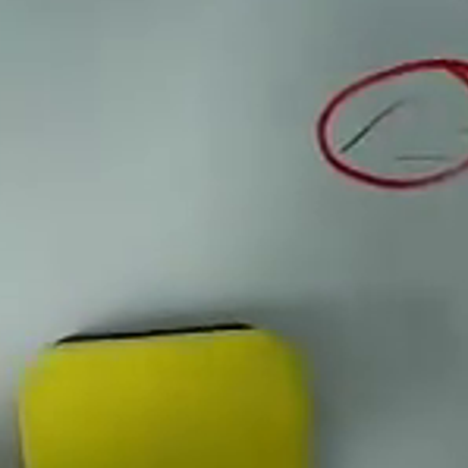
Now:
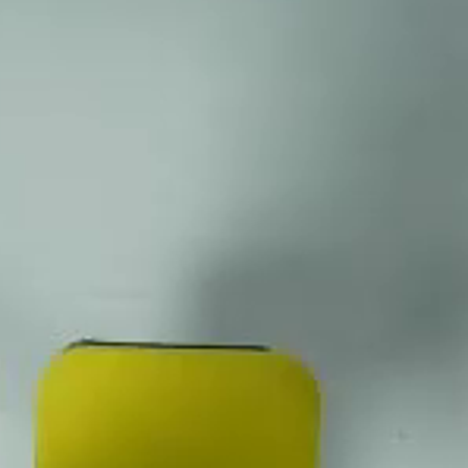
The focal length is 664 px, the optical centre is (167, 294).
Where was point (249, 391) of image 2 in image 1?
moved
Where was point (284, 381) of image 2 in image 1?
moved
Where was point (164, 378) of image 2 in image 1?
moved
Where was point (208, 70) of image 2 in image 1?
out of view
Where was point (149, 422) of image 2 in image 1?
moved
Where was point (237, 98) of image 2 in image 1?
out of view
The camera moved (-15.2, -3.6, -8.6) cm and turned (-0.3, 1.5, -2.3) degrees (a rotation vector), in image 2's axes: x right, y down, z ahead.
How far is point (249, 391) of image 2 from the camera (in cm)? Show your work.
Match in image 1: it moved, so can't triangulate
Depth by eye ≈ 10.2 cm
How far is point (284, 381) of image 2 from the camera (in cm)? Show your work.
Match in image 1: it moved, so can't triangulate
Depth by eye ≈ 10.2 cm
